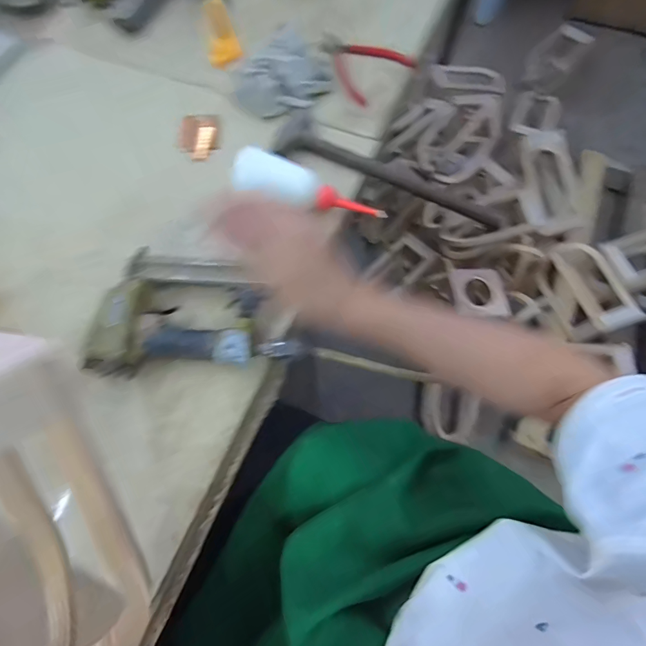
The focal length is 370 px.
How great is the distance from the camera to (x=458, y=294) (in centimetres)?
87.3

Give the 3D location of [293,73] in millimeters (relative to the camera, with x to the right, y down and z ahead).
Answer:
(-41, -344, 515)

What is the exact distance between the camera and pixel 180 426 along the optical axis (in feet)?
1.332

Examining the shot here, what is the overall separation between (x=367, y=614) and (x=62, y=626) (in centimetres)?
25.8

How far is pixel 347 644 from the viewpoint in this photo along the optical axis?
1.156 ft

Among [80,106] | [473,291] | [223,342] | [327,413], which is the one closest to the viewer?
[223,342]

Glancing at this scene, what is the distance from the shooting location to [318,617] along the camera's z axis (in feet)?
1.198

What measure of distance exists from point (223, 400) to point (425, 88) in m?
1.330

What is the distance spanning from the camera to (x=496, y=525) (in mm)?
299

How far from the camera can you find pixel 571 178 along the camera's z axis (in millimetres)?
1005

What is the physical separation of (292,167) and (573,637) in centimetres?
46.6

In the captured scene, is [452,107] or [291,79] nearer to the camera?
[291,79]

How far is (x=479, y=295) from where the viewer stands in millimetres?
1119

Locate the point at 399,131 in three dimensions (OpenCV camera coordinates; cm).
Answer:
(27.5, -69.0, 134.3)

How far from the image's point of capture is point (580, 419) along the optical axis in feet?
0.884

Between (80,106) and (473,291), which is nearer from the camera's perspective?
(80,106)

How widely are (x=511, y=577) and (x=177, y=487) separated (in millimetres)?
308

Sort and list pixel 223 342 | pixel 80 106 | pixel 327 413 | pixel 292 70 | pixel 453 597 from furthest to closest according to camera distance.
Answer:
pixel 327 413 > pixel 80 106 > pixel 292 70 > pixel 223 342 > pixel 453 597

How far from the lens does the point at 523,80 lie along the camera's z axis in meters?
1.351

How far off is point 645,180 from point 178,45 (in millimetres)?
1315

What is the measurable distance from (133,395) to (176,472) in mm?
95

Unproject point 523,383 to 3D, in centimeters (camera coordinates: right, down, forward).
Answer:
(16.4, 5.0, 30.4)

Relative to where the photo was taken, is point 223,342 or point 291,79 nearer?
point 223,342
